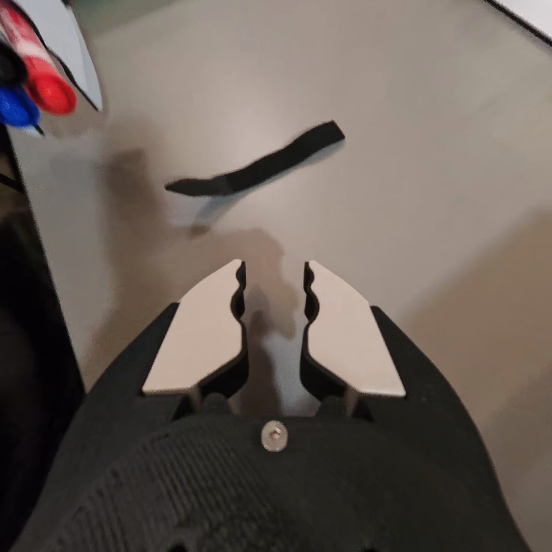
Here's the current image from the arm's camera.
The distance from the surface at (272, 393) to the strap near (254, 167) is 0.18 m.
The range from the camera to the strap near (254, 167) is 0.20 m.
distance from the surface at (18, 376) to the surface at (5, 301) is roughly 0.08 m
